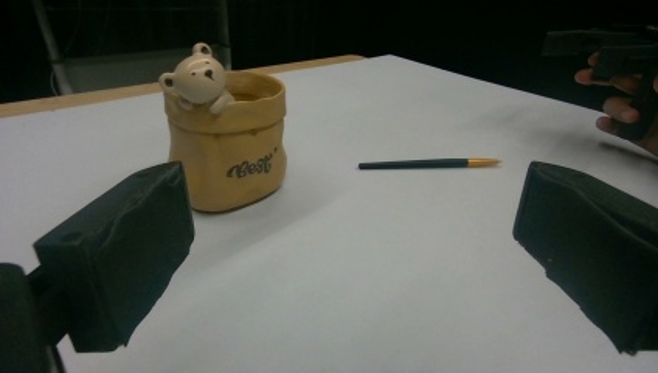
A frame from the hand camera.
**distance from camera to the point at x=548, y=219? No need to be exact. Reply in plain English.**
Looking through the camera, the point at x=548, y=219 is about 0.08 metres away.

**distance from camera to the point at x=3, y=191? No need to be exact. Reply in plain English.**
Looking through the camera, the point at x=3, y=191 is about 0.23 metres away.

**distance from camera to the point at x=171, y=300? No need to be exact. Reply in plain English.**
Looking through the camera, the point at x=171, y=300 is about 0.17 metres away.

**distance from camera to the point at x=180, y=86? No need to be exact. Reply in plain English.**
Looking through the camera, the point at x=180, y=86 is about 0.18 metres away.

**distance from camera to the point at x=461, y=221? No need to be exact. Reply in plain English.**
Looking through the camera, the point at x=461, y=221 is about 0.25 metres away.

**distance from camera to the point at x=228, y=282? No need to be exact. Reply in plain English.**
Looking through the camera, the point at x=228, y=282 is about 0.18 metres away.

